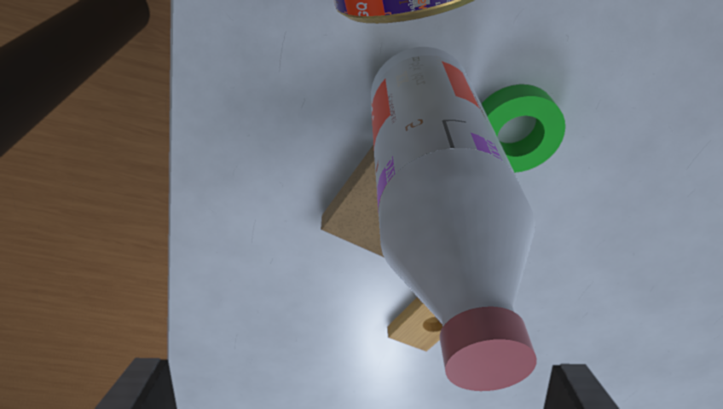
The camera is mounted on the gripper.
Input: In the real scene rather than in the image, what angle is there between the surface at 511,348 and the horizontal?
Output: 0 deg
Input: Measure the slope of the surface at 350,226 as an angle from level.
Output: 0 deg
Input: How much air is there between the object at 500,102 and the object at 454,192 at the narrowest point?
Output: 0.9 centimetres
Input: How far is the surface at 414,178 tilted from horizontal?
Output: 90 deg
